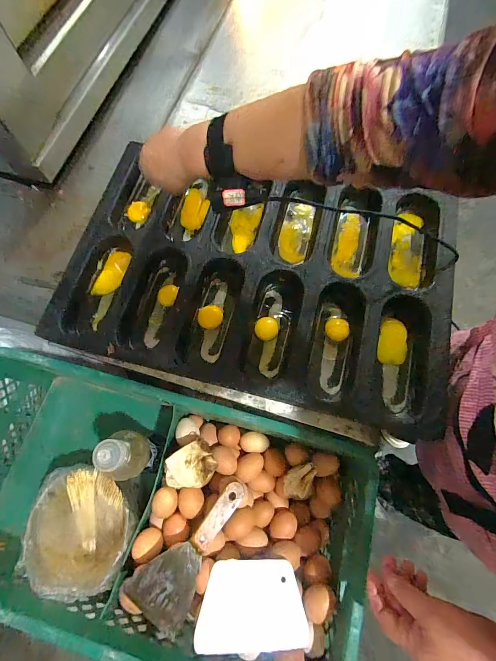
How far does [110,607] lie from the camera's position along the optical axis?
45.2 centimetres

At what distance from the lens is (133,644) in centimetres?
40.4

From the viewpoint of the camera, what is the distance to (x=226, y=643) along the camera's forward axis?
41.3 centimetres

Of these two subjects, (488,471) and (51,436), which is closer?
(488,471)

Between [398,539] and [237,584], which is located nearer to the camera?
[237,584]

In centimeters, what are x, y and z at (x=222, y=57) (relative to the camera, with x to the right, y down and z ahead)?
(-6.1, -66.0, 75.6)

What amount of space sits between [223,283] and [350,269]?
0.705ft

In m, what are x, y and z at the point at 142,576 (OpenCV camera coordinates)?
(-0.143, 0.335, 0.427)

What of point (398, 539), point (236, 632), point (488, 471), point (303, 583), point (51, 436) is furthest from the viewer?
point (398, 539)

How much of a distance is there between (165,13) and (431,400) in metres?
1.23

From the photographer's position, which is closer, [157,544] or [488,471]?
[488,471]

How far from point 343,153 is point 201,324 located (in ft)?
1.00

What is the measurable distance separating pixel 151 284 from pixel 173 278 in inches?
1.71

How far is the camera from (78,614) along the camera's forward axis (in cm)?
43.3

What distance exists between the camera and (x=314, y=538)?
51.0 centimetres

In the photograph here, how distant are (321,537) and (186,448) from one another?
0.27 m

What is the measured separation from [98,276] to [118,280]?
0.108 feet

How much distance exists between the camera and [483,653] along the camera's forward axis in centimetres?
27.9

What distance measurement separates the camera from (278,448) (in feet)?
1.86

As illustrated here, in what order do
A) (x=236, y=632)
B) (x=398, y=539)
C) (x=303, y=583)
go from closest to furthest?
(x=236, y=632), (x=303, y=583), (x=398, y=539)

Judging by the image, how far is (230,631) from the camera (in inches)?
16.51

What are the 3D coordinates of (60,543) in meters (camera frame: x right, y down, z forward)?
(-0.300, 0.341, 0.502)

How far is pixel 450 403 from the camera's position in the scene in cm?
43.7
